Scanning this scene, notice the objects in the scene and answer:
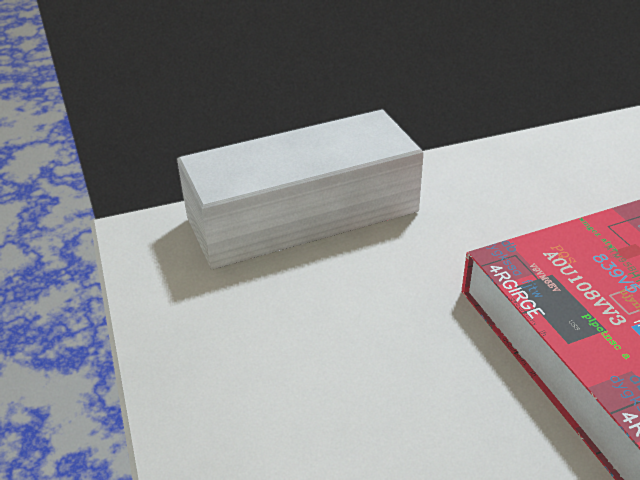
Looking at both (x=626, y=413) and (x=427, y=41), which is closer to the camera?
(x=626, y=413)

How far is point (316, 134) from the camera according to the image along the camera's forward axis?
1.076 feet

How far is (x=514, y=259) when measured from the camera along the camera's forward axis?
0.281 meters

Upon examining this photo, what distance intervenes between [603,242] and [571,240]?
0.012 metres

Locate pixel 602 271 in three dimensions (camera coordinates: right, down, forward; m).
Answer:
(0.102, 0.011, 0.275)

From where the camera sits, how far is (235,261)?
1.027 feet

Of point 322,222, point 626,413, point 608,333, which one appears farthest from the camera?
point 322,222

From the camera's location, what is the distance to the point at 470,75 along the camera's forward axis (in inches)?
25.97

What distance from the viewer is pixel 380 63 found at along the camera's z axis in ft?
2.044

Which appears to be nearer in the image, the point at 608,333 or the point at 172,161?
the point at 608,333

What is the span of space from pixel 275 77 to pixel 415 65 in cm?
12.2

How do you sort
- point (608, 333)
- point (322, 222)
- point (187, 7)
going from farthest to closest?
point (187, 7), point (322, 222), point (608, 333)

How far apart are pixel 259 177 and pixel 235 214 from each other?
0.060ft

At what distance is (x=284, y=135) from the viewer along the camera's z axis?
32.8 cm

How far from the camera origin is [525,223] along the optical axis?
1.087 ft

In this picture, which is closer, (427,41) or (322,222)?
(322,222)

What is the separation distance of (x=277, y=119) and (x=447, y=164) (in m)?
0.281

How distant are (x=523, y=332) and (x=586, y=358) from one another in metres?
0.027

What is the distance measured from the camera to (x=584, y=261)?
27.9 cm

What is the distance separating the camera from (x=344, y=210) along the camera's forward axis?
12.59 inches

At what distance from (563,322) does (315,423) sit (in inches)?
3.54

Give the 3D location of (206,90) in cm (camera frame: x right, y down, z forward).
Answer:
(-8.8, -11.6, 58.7)

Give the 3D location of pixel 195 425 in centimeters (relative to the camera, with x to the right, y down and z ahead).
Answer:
(-4.1, 6.2, 25.2)
